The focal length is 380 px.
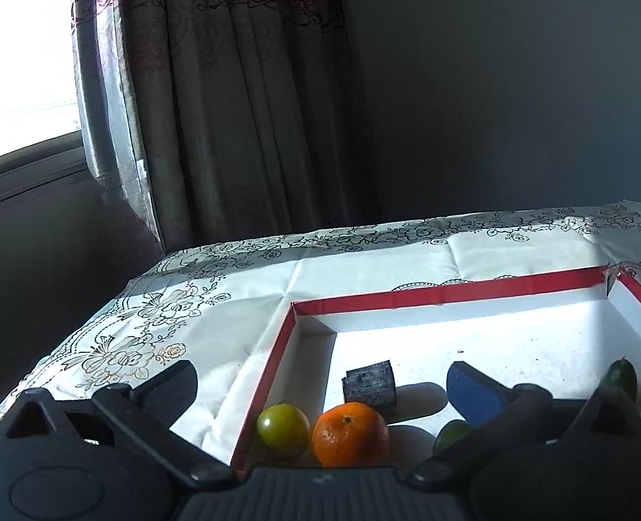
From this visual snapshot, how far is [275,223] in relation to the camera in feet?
3.004

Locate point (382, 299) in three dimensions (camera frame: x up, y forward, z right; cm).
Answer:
(-3.4, 32.9, 5.4)

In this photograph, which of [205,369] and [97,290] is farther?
[97,290]

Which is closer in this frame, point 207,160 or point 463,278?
point 463,278

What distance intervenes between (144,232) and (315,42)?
0.796 metres

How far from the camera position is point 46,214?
646 millimetres

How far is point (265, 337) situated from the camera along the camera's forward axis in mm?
357

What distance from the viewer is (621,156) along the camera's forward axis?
93.8 centimetres

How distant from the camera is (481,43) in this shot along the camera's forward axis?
1013mm

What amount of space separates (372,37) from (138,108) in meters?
0.882

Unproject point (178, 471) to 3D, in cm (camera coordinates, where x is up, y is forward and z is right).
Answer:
(-4.0, 6.0, -2.7)

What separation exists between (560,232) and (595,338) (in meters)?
0.264

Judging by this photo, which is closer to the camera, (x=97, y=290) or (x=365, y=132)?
(x=97, y=290)

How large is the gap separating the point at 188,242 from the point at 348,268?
395 millimetres

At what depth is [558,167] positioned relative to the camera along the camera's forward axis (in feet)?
3.445

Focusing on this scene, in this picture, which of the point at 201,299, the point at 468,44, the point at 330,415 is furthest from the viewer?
the point at 468,44

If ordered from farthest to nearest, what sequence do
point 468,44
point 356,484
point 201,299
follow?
point 468,44
point 201,299
point 356,484

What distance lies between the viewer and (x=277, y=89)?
0.880 meters

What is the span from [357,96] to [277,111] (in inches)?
17.58

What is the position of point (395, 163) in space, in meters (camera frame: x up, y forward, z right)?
(0.337, 1.273, 0.261)

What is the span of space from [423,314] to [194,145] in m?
0.577

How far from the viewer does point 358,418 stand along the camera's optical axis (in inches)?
7.59

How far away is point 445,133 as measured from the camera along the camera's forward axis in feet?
3.838
